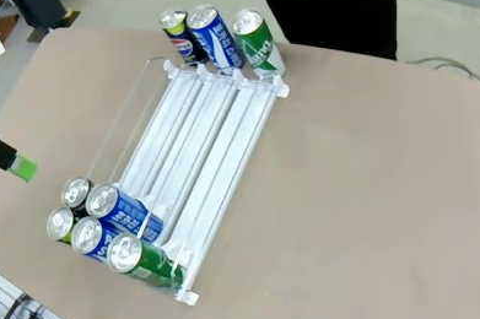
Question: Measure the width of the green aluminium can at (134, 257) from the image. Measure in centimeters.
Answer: 4.6 centimeters

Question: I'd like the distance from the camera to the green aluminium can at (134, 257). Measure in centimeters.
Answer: 54.7 centimeters

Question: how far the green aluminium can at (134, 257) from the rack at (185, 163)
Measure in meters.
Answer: 0.235 meters

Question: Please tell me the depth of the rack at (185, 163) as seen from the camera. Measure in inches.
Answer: 28.8 inches

